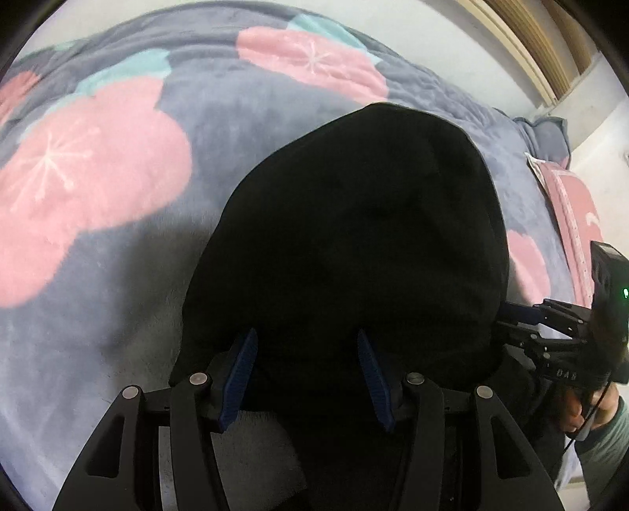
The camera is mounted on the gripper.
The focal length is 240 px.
What's the spatial distance between the black garment at 354,235 and the bed blanket at 117,275?
Approx. 12.0 cm

What's the spatial distance between point 467,205 and point 369,122?
Approx. 7.8 cm

What's the spatial distance between point 166,208 and point 282,108?
Approx. 13.1 cm

What's the spatial distance between point 141,317 and point 265,232?
Approx. 7.6 cm

